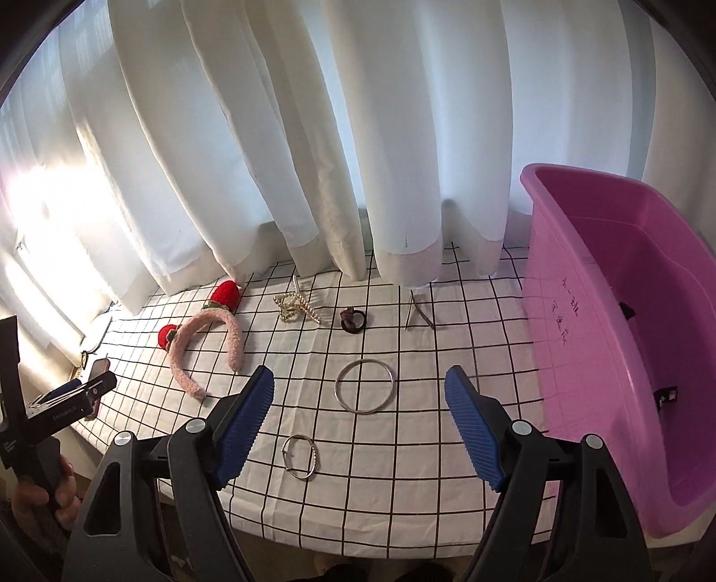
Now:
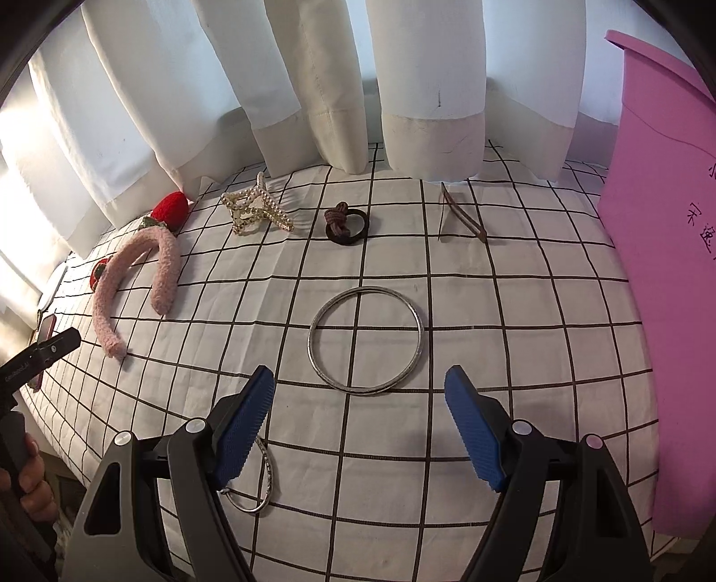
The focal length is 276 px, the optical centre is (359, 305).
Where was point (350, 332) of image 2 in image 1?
[356, 383]
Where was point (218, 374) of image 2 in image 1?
[282, 407]
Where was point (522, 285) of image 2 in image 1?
[453, 354]
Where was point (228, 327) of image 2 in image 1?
[286, 381]
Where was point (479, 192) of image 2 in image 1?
[436, 292]
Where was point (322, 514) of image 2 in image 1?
[343, 475]
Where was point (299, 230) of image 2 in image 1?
[325, 322]
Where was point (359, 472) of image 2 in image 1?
[362, 451]
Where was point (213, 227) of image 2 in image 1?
[263, 312]
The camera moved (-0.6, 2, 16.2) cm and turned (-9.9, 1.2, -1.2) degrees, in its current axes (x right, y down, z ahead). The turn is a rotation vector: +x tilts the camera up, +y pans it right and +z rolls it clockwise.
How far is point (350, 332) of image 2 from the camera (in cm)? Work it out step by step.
In image 1: (356, 383)
Lens distortion: small
Corrected for the turn = (356, 383) rotated by (9.9, -1.2, 1.2) degrees = (349, 333)
Shift in x = 349 - 350 = -1 px, too small to triangulate
Depth: about 17.2 cm
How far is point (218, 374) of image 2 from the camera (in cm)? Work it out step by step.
In image 1: (282, 407)
Lens distortion: too large to triangulate
Depth: about 17.1 cm
